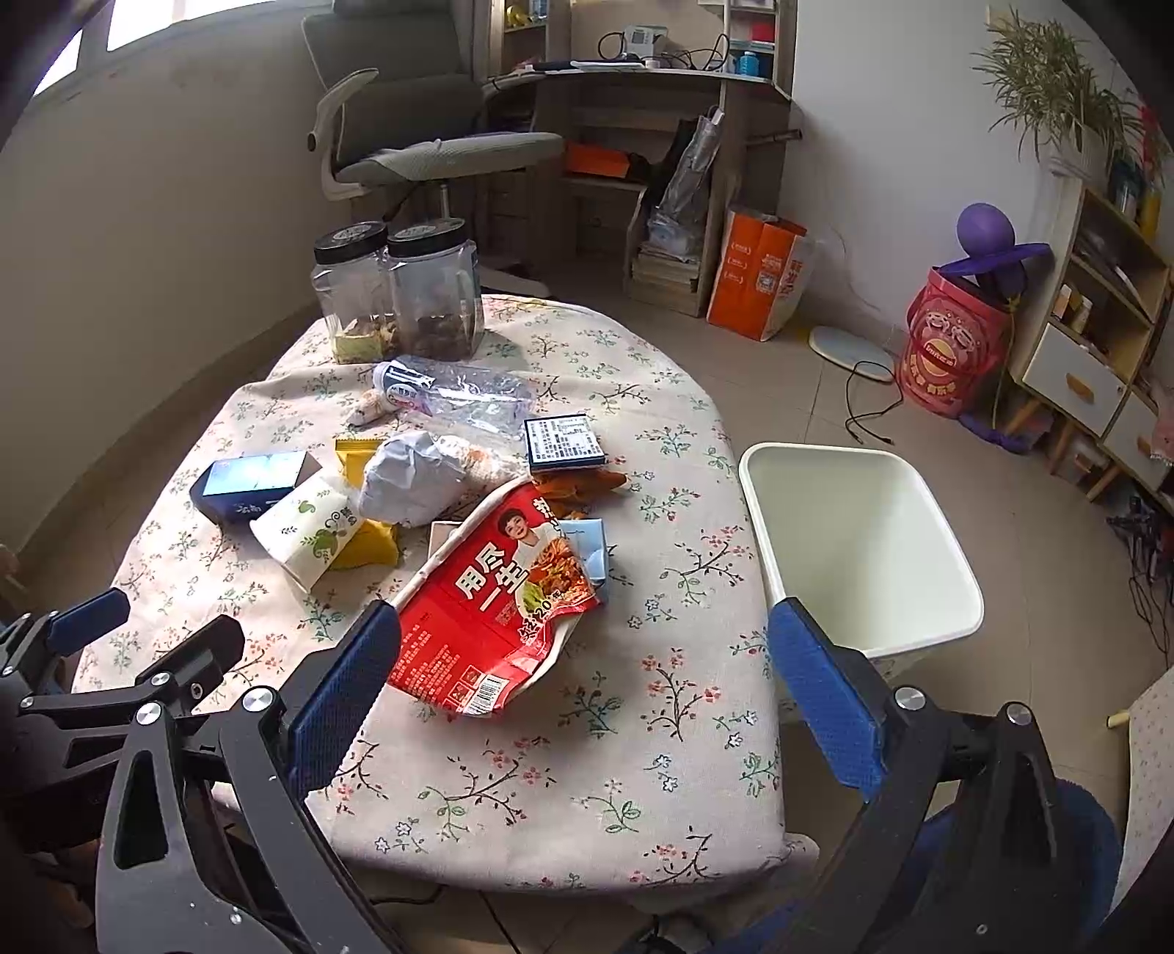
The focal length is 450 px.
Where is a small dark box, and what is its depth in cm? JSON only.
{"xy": [565, 439], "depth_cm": 36.7}
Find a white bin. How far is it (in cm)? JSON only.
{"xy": [858, 551], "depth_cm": 47.9}
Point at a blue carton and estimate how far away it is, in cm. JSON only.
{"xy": [249, 483], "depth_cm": 29.8}
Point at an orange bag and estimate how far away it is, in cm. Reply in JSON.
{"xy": [759, 271], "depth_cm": 102.9}
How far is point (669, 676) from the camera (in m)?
0.263
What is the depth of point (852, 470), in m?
0.422
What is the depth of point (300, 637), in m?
0.266
